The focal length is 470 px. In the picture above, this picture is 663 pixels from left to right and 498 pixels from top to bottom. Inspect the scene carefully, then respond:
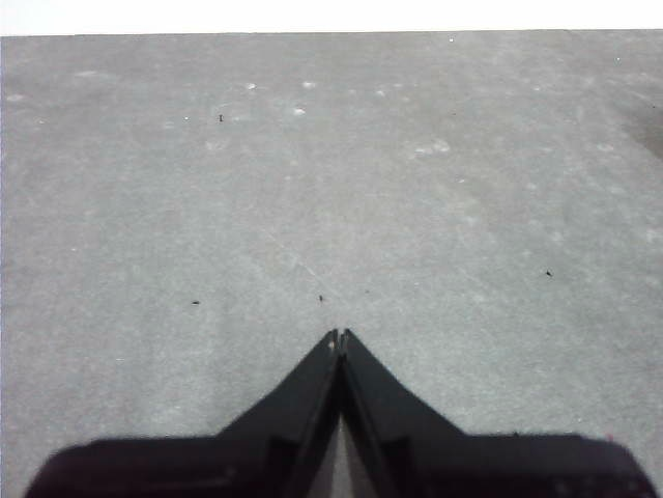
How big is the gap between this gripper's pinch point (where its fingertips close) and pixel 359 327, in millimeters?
130

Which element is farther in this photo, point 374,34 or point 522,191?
point 374,34

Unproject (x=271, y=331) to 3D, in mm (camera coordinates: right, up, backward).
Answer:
(-37, -45, -257)

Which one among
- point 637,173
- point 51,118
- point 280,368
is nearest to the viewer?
point 280,368

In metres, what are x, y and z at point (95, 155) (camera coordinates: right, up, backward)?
(-0.204, 0.080, -0.397)

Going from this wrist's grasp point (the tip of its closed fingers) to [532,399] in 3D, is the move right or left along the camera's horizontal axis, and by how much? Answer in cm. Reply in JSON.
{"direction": "right", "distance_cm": 9.5}

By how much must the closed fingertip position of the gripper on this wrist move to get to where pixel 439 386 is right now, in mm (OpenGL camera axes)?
(50, -41, -102)

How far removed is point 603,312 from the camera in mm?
278

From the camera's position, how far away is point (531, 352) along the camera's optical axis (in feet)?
0.83

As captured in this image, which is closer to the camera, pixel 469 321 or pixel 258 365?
pixel 258 365

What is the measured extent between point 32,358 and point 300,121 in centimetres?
31.2

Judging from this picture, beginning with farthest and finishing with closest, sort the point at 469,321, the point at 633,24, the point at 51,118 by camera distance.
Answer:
the point at 633,24
the point at 51,118
the point at 469,321

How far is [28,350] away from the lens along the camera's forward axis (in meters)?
0.24

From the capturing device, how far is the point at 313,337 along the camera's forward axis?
25.5 cm

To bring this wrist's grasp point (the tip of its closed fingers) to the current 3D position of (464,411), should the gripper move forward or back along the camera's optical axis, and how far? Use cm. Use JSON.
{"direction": "forward", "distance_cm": 9.2}

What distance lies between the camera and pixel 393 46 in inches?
25.78

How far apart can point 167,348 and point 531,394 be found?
18.6 cm

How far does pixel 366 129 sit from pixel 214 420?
1.051 feet

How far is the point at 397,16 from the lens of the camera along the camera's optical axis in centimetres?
70.2

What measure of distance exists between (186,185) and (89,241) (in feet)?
0.28

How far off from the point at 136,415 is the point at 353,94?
40.6 centimetres

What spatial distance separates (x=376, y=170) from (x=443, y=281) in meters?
0.14

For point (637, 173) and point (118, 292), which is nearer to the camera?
point (118, 292)

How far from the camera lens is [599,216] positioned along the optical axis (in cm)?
35.4

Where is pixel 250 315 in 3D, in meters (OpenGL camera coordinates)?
(-0.050, -0.037, -0.266)

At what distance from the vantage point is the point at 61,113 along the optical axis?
45.6cm

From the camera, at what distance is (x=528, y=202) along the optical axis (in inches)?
14.35
